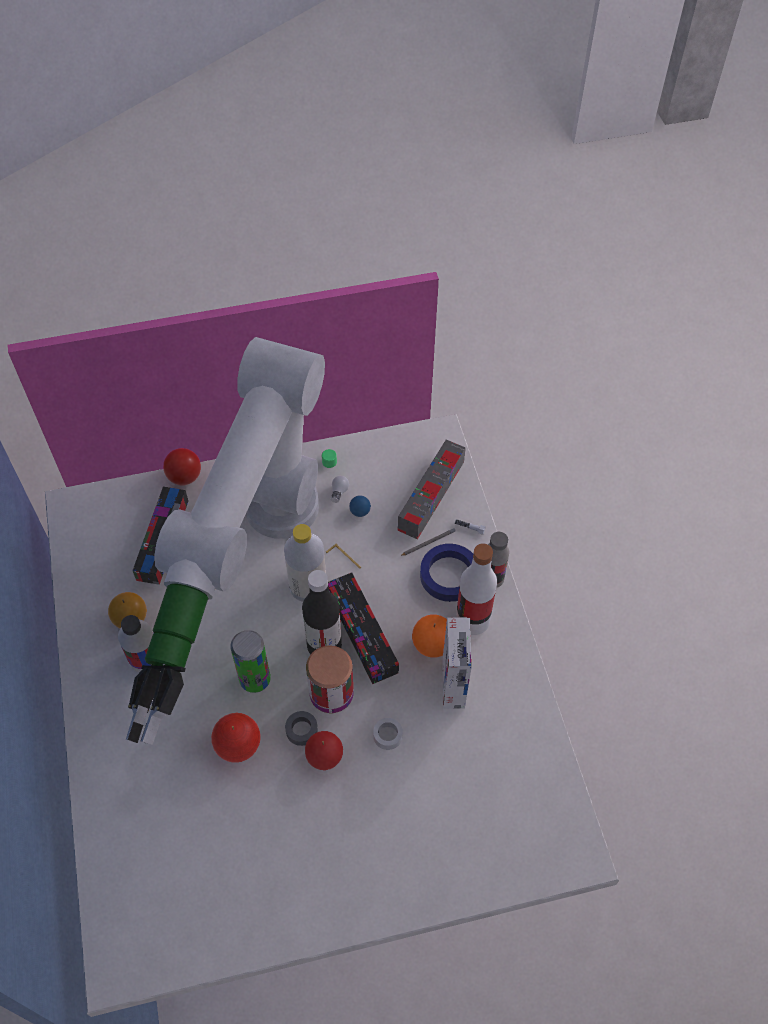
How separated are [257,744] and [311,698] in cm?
12.1

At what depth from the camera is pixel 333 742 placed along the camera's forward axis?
5.598ft

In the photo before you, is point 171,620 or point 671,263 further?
point 671,263

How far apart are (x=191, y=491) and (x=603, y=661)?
4.259 ft

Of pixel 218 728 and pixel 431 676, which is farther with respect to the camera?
pixel 431 676

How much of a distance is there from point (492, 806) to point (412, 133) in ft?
9.657

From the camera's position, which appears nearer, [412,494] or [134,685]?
[134,685]

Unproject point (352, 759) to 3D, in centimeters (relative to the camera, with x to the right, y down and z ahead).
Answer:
(-5.1, 40.0, 174.6)

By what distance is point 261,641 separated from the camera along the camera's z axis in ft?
5.623

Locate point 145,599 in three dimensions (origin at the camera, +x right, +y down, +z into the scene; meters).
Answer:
(-0.421, 0.154, 1.905)

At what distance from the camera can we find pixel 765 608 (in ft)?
9.540

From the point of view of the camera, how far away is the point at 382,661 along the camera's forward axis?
179.7 cm

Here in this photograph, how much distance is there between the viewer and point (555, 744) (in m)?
1.761

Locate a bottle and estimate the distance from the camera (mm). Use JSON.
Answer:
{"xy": [321, 614], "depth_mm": 1715}

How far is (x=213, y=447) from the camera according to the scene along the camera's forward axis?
2.372m

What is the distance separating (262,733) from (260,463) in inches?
17.43

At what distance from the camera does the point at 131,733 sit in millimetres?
1632

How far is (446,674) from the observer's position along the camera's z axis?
67.28 inches
